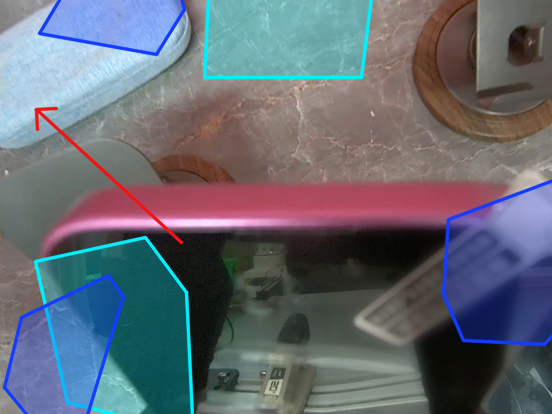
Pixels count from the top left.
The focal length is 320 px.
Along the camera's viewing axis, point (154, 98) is 9.4 in out.
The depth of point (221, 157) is 8.6 in.
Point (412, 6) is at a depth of 8.1 in.
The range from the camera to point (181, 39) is 8.8 in.
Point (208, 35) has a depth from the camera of 9.3 in.
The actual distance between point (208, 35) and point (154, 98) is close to 2.2 in.
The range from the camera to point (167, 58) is 8.9 in.
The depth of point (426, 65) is 7.4 in.
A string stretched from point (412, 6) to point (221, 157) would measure 6.1 in.
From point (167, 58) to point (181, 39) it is 0.6 in.
